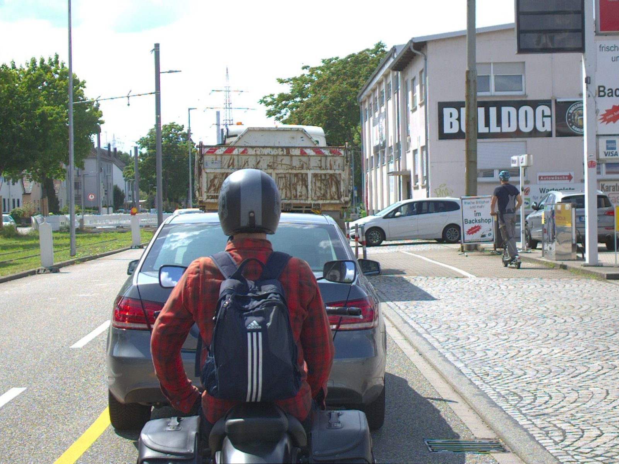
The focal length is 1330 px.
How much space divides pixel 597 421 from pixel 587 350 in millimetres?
4083

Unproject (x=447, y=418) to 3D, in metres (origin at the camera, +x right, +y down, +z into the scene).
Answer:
(1.00, 1.35, 9.66)

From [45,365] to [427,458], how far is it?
556 centimetres

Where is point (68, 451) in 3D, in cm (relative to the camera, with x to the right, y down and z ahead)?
(-150, 136, 826)

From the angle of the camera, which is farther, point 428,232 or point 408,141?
point 408,141

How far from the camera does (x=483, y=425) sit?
31.1 feet

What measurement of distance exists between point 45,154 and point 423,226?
3460 centimetres

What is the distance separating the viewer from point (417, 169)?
195ft

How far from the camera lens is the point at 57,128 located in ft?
244

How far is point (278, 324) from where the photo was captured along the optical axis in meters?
4.59

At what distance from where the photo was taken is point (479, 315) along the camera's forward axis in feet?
57.2

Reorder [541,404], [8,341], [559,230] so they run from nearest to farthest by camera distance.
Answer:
[541,404], [8,341], [559,230]

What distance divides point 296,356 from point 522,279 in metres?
19.7

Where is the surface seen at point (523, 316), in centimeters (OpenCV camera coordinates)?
(274, 108, 1702)

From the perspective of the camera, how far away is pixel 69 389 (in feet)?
36.4

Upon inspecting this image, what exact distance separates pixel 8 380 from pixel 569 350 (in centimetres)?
549

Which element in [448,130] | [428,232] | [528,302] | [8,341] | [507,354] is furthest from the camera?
[448,130]

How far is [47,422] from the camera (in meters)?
9.35

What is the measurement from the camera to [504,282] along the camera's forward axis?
2290 centimetres

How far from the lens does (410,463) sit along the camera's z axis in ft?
26.2

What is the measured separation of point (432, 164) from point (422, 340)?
3828 centimetres

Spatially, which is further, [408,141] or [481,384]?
[408,141]

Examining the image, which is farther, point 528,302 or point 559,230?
point 559,230
